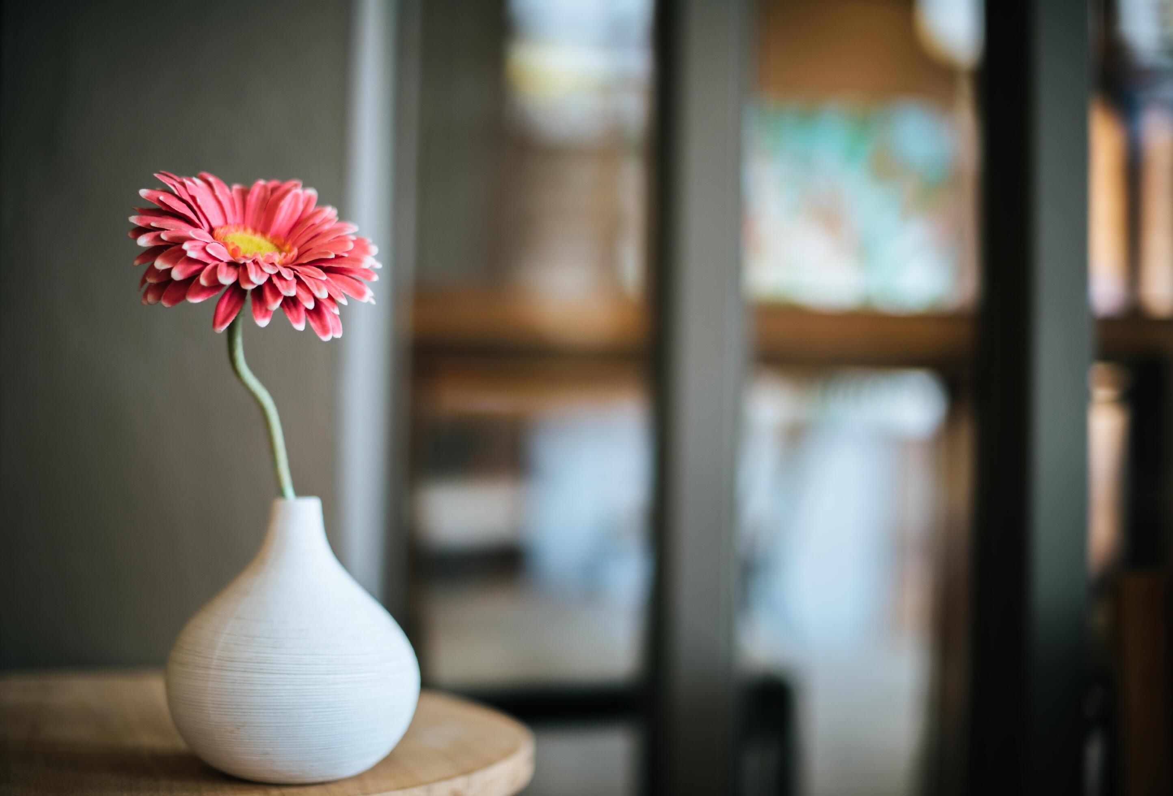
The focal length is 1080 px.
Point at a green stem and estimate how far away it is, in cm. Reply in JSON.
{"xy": [263, 404], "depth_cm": 45.4}
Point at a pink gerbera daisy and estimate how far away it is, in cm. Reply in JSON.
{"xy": [250, 251], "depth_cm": 43.9}
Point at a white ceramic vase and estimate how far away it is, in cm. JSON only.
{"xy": [293, 665], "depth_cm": 42.2}
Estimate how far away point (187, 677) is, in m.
0.428
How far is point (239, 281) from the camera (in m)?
0.422
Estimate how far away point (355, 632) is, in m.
0.439
